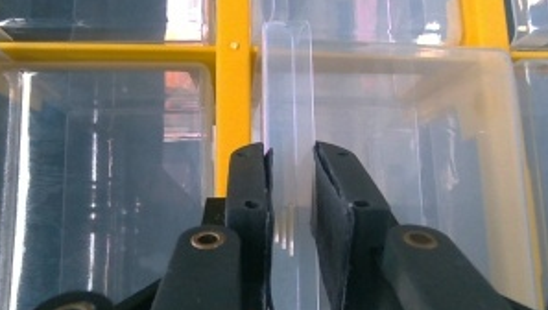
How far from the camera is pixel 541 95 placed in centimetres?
14.5

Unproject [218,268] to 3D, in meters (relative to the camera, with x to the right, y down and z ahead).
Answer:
(-0.009, 0.019, 0.065)

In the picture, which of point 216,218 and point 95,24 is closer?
point 216,218

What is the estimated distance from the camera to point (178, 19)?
14.3 cm

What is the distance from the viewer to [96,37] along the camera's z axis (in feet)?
0.45

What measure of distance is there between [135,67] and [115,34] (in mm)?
13

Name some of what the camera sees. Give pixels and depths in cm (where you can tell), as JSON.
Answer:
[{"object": "clear drawer", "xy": [417, 176]}, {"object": "yellow divider post", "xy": [233, 54], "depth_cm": 13.8}]

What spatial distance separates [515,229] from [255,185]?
8.0cm

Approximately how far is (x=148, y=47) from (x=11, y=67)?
0.152ft

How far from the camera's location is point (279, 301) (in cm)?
9.1

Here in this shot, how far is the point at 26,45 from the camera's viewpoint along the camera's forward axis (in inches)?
5.07

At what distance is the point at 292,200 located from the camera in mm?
99

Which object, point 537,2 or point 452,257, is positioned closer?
point 452,257

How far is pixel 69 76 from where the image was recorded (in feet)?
0.46

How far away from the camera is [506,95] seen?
0.431ft

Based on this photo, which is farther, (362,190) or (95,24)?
(95,24)

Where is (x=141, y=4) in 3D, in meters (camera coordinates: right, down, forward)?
(-0.049, -0.055, 0.143)
